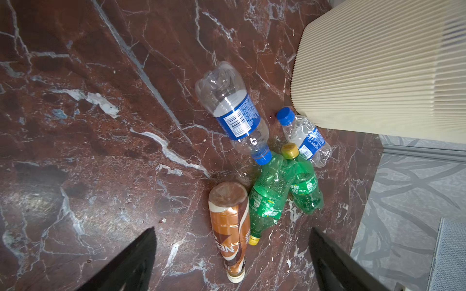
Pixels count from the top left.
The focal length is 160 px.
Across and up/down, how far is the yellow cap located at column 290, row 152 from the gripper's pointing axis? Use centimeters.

Right by 11.1 centimeters / down by 6.0 centimeters

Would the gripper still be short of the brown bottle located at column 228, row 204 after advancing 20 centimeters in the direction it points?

No

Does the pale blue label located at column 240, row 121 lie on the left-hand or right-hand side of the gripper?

Right

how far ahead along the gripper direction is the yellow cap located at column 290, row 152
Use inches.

8.0 inches

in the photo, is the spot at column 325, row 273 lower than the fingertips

Yes

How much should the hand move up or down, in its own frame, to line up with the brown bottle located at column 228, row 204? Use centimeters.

Down by 7.9 centimeters

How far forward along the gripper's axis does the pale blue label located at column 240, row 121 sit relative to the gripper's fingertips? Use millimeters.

146 millimeters

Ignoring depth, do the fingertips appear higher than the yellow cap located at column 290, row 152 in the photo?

No

